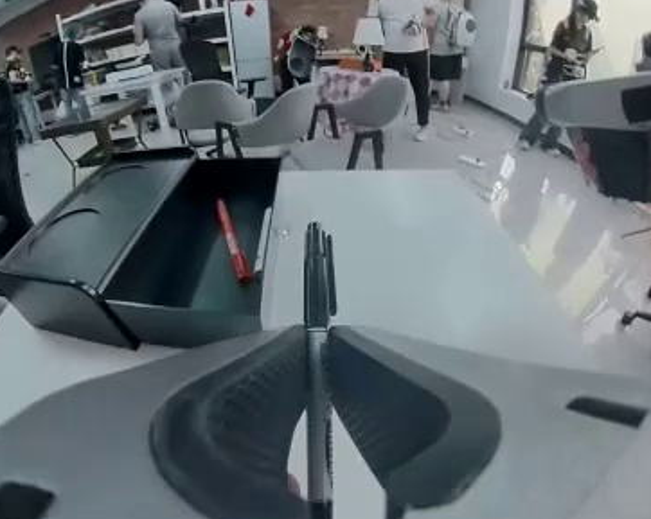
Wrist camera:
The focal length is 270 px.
Q1. Estimate the camera's range to point [114, 343]. Report lengths in m.
A1. 0.200 m

Q2. Give an estimate of the distance between the red pen at [231, 239] and point [380, 65]. Report lengths in m.
A2. 2.023 m

Q3. what is distance of point [155, 275] to the camera
Report lengths in m.
A3. 0.235 m

Q4. Do you have the box in sight?
A4. yes

